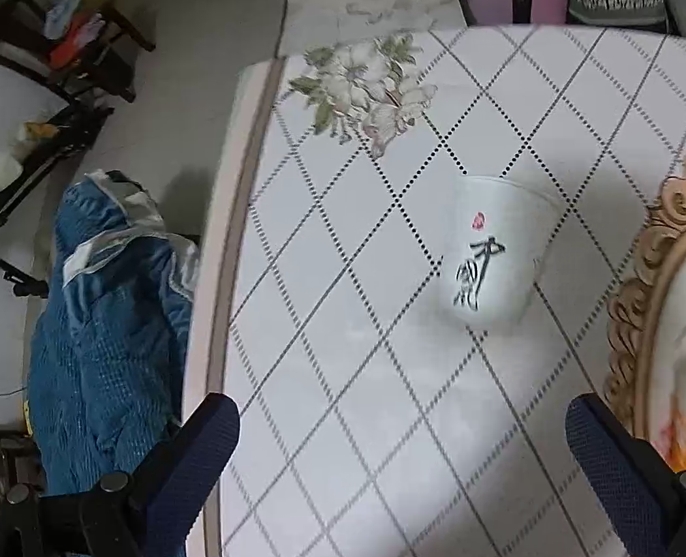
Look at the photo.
What's the camera depth reading for the point at x=189, y=496 (centimetres)? Just the number.
8.2
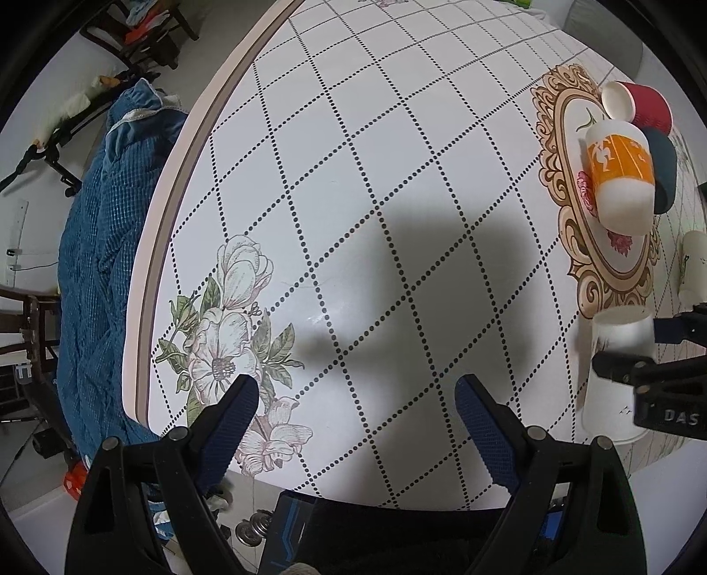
What's the camera depth reading for the point at x=168, y=342 (centimetres)? Just the number.
18.7
